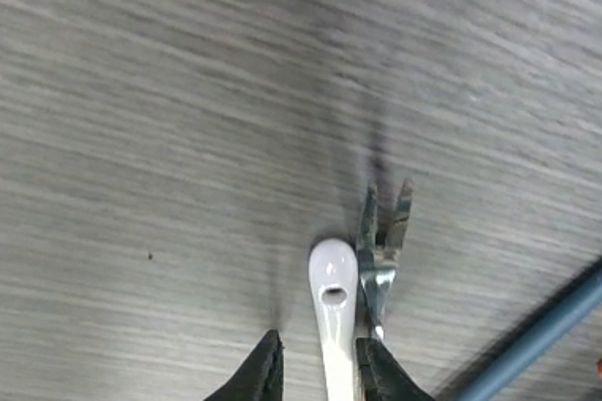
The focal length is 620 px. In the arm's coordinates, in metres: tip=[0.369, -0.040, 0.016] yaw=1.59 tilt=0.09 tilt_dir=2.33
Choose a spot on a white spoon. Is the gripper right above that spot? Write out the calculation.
White spoon: pixel (333, 259)
Where the gripper would land: (323, 339)
Offset right in the picture ~ 0.002 m
Offset up in the picture ~ 0.027 m
Picture right, in the arm's axes = (cos(yaw), sin(yaw)) = (cos(1.59), sin(1.59)) = (-0.019, 1.000)
Picture up, in the arm's axes = (-sin(yaw), cos(yaw)) = (-1.000, -0.019)
Move = offset right * picture right + offset up * picture up = 0.002 * (-0.019, 1.000) + 0.027 * (-1.000, -0.019) = (-0.027, 0.001) m
Target = tip + move = (0.369, -0.040) + (-0.027, 0.001) = (0.342, -0.039) m
Distance to move = sqrt((-0.027)**2 + 0.001**2) = 0.027 m
Lined up (within 0.02 m)? 0.027 >= 0.02, so no
